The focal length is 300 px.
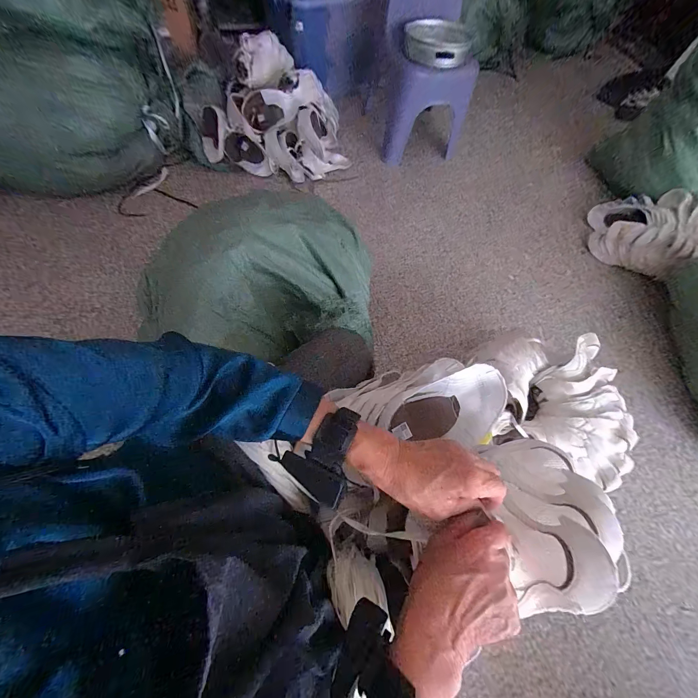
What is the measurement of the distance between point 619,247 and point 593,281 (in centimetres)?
14.1

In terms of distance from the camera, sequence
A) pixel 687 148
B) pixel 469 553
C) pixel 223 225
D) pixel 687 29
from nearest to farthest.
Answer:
pixel 469 553 < pixel 223 225 < pixel 687 148 < pixel 687 29

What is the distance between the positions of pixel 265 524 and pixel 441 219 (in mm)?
1250

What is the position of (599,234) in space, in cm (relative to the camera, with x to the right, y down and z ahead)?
(97.6, -44.7, 117.2)

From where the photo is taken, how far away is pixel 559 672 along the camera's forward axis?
2.287 feet

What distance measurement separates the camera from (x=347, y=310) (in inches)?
26.31

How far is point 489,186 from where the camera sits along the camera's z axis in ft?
4.327

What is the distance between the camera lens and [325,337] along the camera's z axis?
544mm

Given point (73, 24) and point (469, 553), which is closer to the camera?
point (469, 553)

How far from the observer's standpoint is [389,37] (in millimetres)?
1141

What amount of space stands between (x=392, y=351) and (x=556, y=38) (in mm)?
2124

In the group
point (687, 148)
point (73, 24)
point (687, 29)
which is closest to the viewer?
point (73, 24)

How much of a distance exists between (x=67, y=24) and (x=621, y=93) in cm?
259.6

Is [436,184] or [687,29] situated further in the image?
[687,29]

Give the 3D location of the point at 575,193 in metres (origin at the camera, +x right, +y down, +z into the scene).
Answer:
(1.005, -0.693, 1.338)

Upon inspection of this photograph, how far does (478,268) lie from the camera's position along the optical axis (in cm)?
114.6

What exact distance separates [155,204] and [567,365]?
151.8 cm

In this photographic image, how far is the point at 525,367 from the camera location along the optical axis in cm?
74.8

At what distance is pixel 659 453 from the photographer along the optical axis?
921mm

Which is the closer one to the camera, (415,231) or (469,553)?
(469,553)

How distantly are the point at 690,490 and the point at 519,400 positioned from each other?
75.0cm

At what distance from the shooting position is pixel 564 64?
1744mm

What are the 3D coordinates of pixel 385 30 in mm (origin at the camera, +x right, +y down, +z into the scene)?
(134, -1178, 1114)
